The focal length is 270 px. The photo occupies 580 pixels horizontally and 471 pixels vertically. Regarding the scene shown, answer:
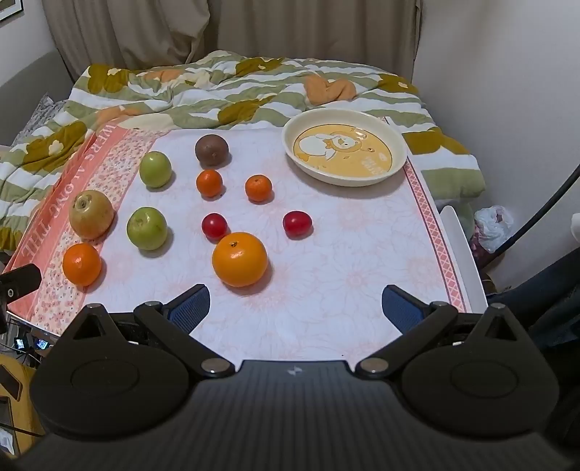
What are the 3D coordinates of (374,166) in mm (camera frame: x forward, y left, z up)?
(407, -127, 90)

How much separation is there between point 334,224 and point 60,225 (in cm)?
44.9

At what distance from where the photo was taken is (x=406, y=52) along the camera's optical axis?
115.3 centimetres

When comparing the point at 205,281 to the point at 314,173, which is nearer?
the point at 205,281

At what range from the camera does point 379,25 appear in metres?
1.142

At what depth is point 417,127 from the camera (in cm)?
80.4

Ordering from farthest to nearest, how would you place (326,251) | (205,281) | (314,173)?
1. (314,173)
2. (326,251)
3. (205,281)

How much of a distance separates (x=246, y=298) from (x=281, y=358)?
0.075m

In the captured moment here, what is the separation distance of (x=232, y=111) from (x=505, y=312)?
0.909 m

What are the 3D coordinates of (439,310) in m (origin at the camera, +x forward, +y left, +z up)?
(0.077, -0.048, -0.029)

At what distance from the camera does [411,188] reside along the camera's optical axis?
384 millimetres

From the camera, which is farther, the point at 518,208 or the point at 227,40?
the point at 227,40

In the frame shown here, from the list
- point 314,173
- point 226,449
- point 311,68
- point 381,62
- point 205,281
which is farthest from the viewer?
point 381,62

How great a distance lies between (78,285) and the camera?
0.259 meters

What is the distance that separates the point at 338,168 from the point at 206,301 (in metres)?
0.322

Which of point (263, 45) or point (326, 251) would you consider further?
point (263, 45)

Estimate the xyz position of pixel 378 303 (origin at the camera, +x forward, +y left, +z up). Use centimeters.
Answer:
(27.6, -9.2, -8.7)

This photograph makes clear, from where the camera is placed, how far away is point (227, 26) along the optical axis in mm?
1145

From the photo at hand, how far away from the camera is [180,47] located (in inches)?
45.83

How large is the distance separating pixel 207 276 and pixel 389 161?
32.2cm

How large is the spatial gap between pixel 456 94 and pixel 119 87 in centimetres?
142.5

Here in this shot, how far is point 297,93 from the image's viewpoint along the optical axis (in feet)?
2.827

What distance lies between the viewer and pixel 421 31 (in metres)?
1.016
